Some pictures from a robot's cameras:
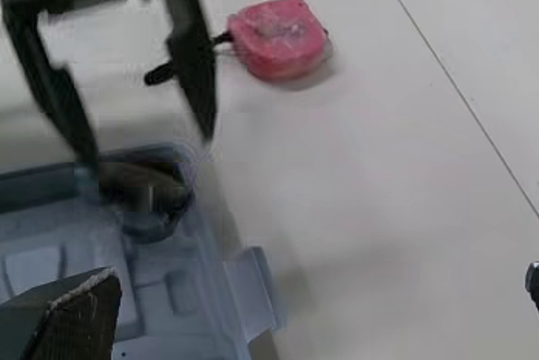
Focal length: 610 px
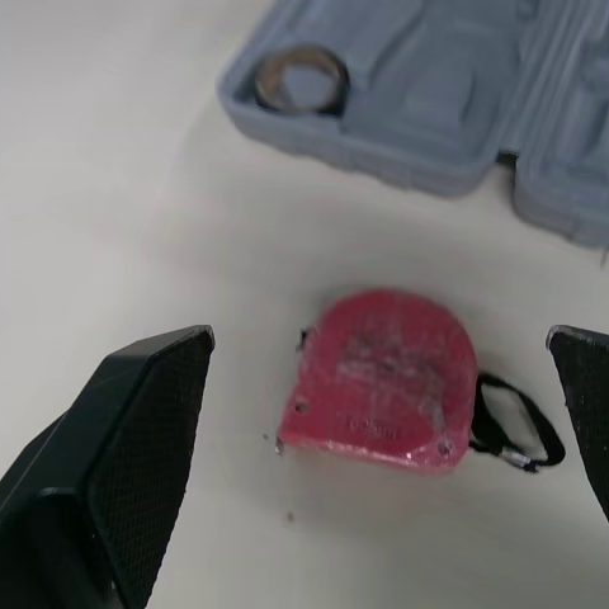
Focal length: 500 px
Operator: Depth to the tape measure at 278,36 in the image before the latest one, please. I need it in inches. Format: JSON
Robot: {"estimate_in": 15.0}
